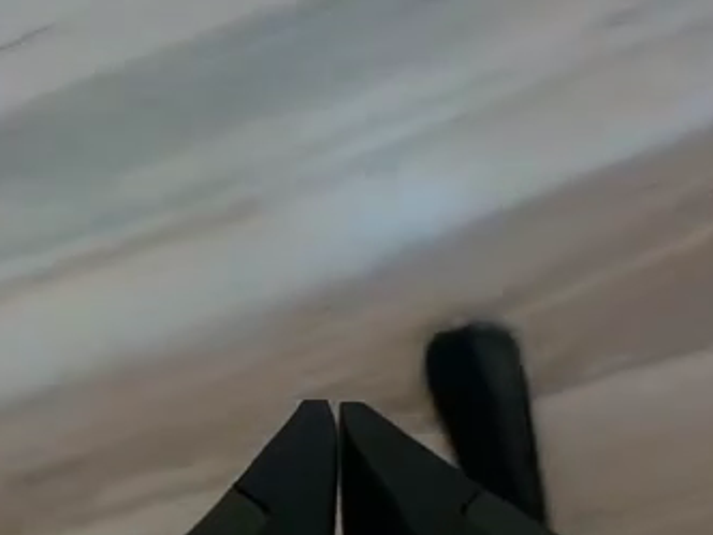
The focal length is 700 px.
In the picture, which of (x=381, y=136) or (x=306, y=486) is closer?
(x=306, y=486)

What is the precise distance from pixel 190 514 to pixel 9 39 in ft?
0.353

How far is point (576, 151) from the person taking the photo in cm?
13.5

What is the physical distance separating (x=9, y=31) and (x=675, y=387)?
0.150m

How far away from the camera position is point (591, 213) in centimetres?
13.3

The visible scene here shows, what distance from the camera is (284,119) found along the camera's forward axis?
5.47 inches

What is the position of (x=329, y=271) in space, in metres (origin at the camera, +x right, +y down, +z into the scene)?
(-0.006, 0.001, 0.135)

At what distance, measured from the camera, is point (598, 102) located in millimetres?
136

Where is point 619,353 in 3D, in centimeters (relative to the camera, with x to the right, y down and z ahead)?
(4.6, 1.6, 13.0)

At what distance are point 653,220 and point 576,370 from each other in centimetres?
3.0

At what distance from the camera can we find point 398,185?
0.446 feet

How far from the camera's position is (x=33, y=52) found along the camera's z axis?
0.144 m

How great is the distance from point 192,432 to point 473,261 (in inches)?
2.49

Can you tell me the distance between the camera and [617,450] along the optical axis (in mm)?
128

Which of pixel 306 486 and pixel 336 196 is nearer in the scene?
pixel 306 486

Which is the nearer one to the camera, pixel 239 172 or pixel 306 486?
pixel 306 486

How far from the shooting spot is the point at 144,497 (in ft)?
0.431

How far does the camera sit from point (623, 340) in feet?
0.427

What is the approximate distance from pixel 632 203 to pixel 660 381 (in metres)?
0.032

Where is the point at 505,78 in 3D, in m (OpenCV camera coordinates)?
(0.027, -0.035, 0.137)

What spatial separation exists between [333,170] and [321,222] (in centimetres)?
1.0
